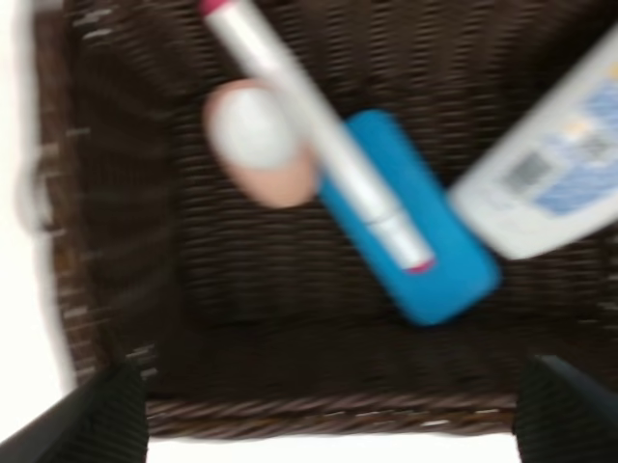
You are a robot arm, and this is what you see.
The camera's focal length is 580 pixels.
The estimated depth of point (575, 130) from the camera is 23.1 centimeters.
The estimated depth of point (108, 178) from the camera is 25.3 centimeters.
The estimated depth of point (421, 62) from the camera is 29.1 centimeters.
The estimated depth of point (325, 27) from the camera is 27.9 centimeters.
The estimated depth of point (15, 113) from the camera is 28.1 centimeters.
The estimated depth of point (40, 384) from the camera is 29.1 centimeters.
